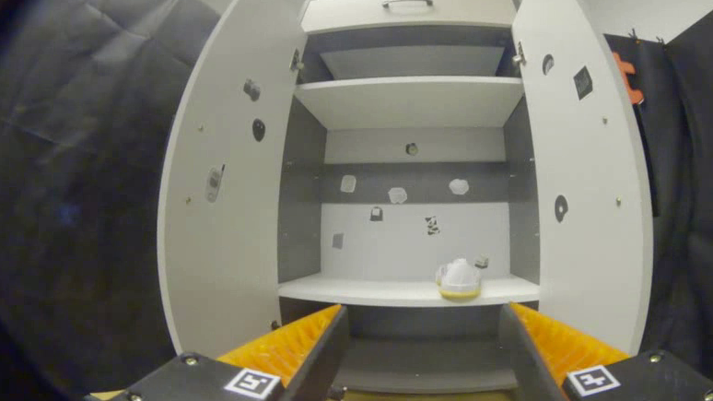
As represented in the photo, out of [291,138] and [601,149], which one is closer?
[601,149]

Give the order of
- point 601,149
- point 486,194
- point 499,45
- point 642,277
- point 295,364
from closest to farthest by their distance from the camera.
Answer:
point 295,364
point 642,277
point 601,149
point 499,45
point 486,194

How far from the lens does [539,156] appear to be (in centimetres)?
41.9

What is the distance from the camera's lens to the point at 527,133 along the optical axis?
0.498 meters

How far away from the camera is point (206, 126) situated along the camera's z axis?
12.73 inches

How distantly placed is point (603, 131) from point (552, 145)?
14.9 centimetres

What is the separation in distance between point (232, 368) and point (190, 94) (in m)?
0.319

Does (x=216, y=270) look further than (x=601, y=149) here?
Yes

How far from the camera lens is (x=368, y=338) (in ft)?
2.269

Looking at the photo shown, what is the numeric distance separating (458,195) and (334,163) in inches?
14.12

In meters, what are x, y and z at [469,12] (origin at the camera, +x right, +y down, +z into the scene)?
(0.225, -0.481, 0.498)

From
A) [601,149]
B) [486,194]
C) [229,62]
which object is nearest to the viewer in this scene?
[601,149]

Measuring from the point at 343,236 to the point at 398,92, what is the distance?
44.7 centimetres

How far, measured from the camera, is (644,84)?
625 millimetres

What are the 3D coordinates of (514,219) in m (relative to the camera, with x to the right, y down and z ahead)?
(0.379, 0.058, 0.638)

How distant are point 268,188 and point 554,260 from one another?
1.566ft

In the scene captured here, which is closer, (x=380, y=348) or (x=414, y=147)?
(x=380, y=348)

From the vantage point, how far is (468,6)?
50.2cm

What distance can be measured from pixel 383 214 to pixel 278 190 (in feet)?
1.110

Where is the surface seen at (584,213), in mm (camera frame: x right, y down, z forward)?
(264, 21, 270)

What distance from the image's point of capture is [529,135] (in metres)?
0.484

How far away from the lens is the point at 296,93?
60.6 centimetres

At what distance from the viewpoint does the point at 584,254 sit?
0.267 m
